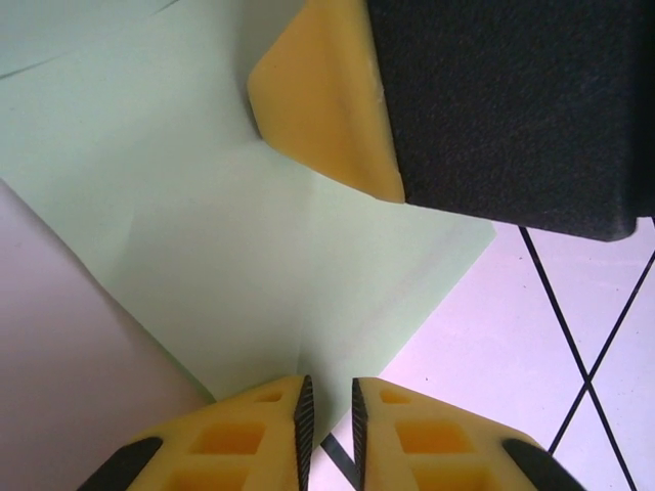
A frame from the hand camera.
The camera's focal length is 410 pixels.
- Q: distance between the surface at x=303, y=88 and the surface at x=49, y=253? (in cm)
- That's roughly 5.2 cm.
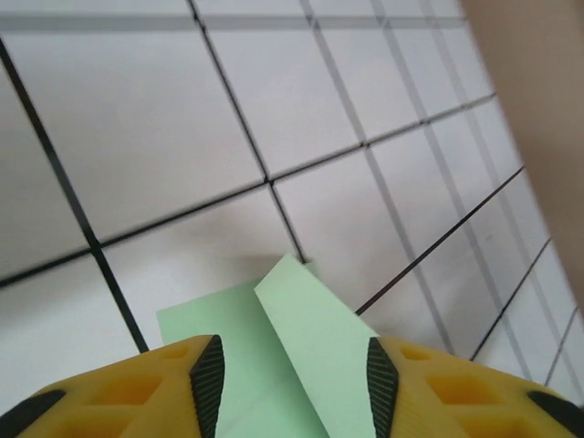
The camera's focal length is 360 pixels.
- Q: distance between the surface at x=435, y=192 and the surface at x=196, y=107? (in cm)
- That's roughly 22.5 cm.
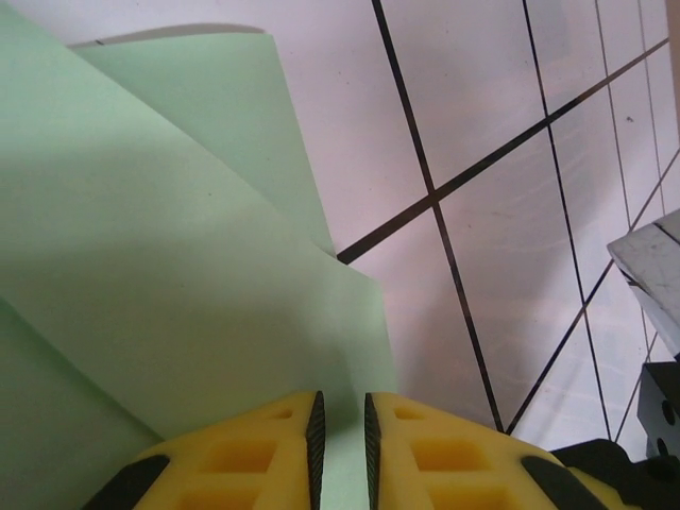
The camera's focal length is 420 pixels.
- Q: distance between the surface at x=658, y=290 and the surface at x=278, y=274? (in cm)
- That's roughly 7.2 cm.
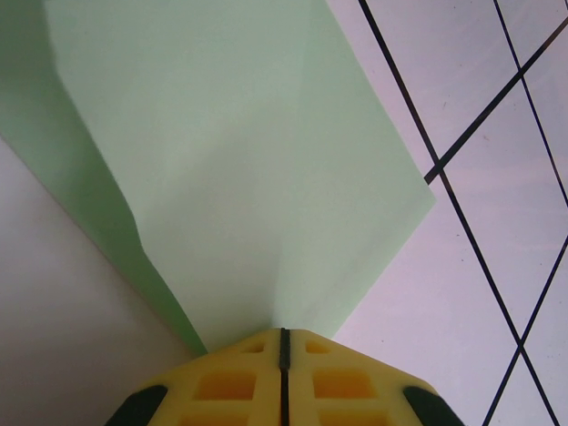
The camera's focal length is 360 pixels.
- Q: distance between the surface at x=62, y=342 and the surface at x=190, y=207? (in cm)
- That's roughly 3.8 cm.
